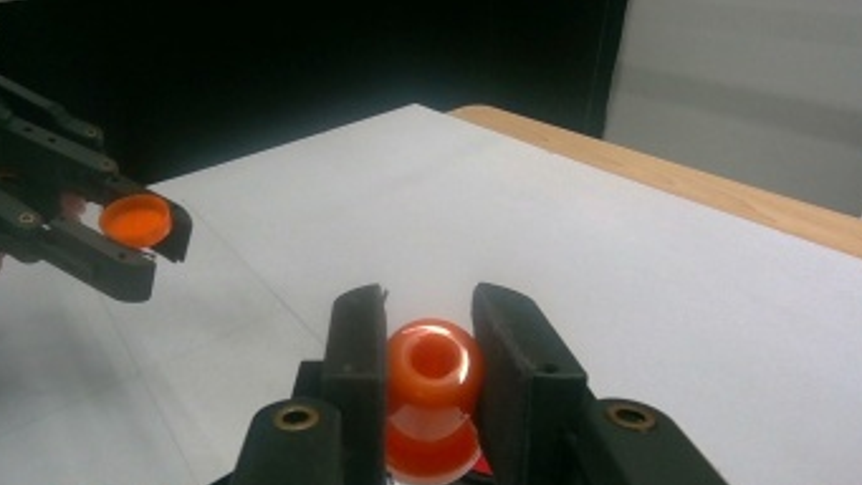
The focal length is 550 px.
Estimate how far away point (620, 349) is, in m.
0.290
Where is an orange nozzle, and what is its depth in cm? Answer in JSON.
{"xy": [135, 218], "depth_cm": 21.6}
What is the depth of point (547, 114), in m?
1.282
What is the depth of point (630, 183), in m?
0.443
